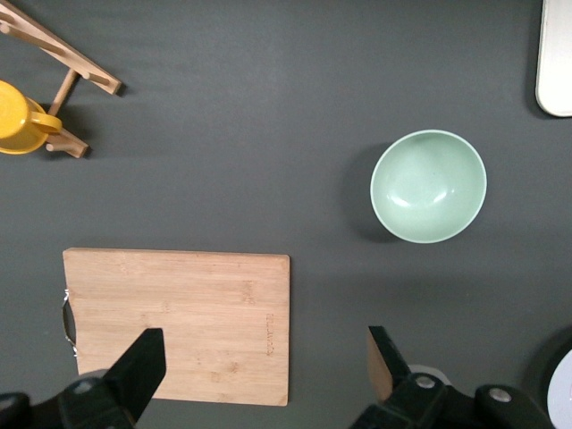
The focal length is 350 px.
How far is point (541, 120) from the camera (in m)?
0.436
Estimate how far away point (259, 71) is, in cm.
44.8
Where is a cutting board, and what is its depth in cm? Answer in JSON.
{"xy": [219, 306], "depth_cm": 50.3}
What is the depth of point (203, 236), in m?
0.497
